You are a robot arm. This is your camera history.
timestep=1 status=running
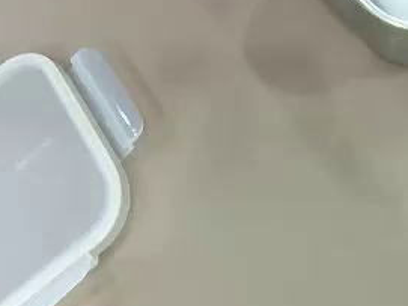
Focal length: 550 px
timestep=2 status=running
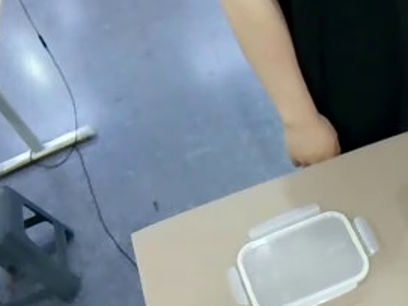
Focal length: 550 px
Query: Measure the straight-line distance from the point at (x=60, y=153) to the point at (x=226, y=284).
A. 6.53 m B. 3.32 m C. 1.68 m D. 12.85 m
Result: C.
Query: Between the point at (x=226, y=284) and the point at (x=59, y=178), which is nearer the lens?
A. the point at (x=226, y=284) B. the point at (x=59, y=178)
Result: A.
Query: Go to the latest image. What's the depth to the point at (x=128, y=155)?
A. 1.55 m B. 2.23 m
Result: B.
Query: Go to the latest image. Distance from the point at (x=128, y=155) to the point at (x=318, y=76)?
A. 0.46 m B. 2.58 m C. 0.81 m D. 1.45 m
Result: D.
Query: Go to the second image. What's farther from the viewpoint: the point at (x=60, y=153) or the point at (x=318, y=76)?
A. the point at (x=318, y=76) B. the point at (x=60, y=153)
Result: B.
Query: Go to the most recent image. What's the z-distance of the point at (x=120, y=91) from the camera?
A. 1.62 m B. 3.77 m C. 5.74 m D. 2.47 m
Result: D.
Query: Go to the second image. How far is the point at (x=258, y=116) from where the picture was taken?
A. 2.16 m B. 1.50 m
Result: A.
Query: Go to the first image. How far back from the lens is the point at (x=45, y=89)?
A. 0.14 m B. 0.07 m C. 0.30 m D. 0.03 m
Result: C.
